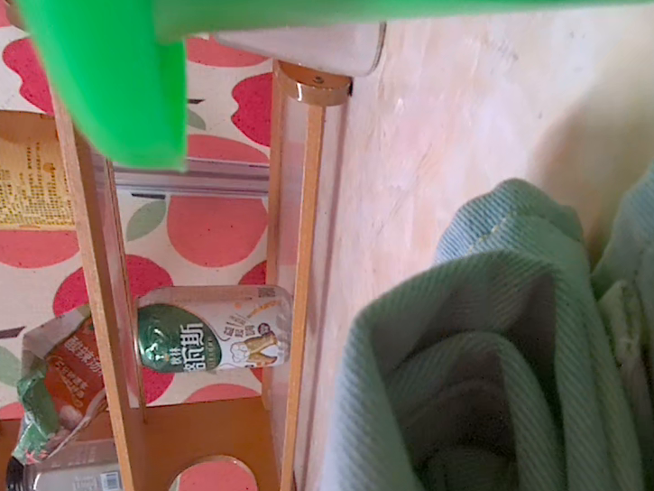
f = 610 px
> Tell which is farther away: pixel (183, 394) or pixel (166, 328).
pixel (183, 394)
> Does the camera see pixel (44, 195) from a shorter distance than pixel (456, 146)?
No.
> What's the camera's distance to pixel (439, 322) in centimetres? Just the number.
9.7
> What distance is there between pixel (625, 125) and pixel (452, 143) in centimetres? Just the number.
10.5
